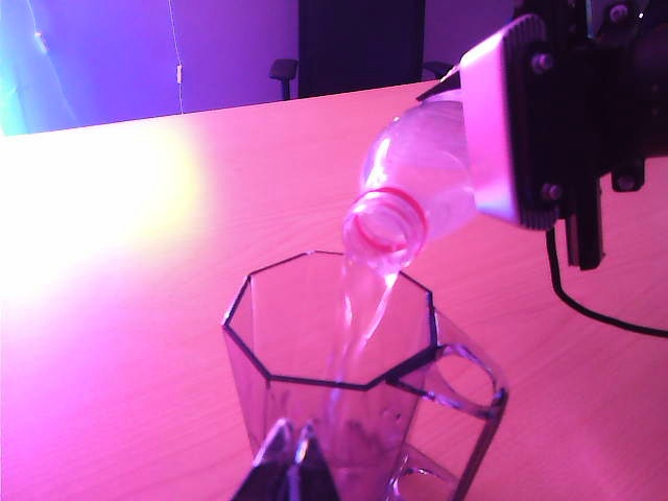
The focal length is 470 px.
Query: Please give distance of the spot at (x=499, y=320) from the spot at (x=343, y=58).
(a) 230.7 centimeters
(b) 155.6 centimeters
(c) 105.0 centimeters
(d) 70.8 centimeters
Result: (b) 155.6 centimeters
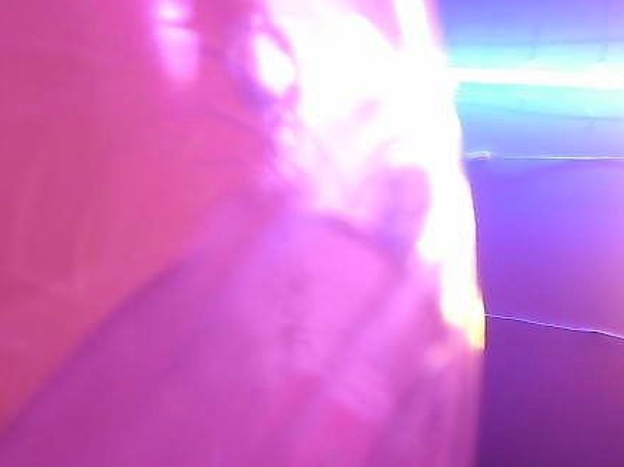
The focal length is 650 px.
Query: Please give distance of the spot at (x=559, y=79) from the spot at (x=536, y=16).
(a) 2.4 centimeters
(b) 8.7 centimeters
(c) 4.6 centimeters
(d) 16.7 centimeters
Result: (d) 16.7 centimeters
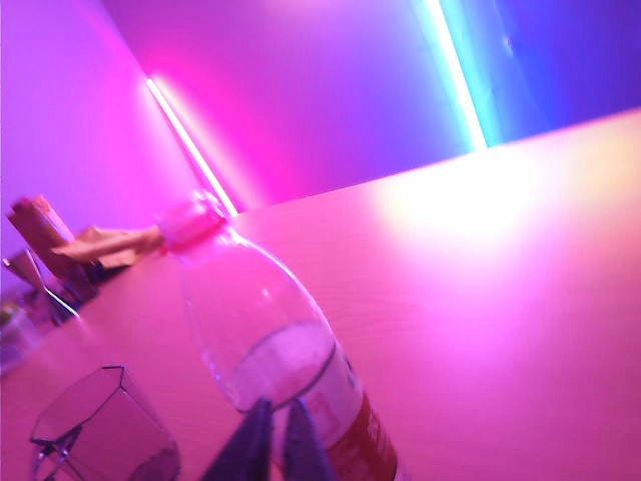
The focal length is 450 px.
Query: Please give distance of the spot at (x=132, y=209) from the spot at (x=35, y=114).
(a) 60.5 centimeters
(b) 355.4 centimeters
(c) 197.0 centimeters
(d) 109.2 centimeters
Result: (a) 60.5 centimeters
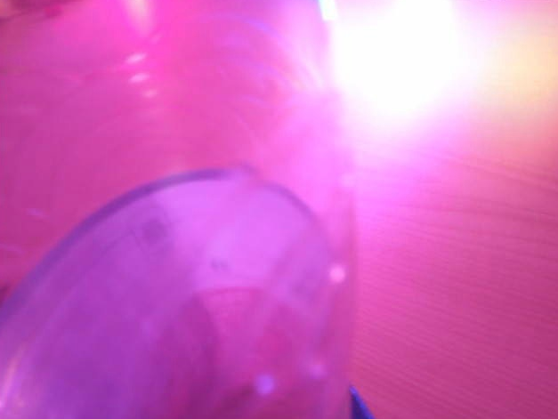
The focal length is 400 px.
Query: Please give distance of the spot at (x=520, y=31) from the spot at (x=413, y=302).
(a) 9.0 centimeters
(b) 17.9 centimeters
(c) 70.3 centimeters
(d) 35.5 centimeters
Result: (d) 35.5 centimeters
